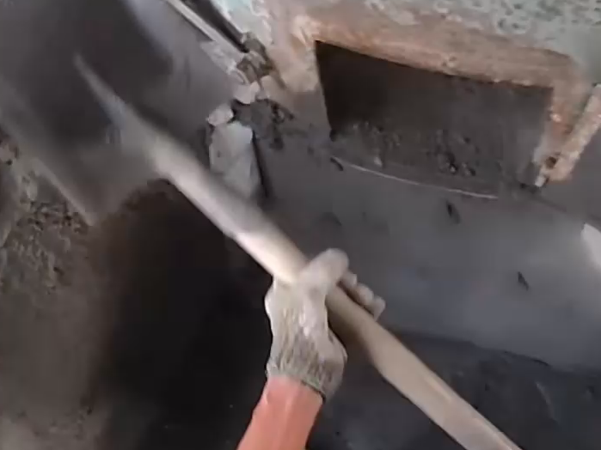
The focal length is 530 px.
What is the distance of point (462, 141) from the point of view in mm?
897

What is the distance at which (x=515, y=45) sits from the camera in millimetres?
580

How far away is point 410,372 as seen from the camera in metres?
0.48

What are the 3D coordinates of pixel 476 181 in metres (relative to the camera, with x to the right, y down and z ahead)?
(0.317, -0.074, 0.917)

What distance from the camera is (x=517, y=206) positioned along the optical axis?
910 mm

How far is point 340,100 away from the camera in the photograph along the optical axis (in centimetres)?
93.0

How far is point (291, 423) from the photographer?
1.423 feet

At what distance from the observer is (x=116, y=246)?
3.307ft

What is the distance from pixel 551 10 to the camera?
1.698 ft

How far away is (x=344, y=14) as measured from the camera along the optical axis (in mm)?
650
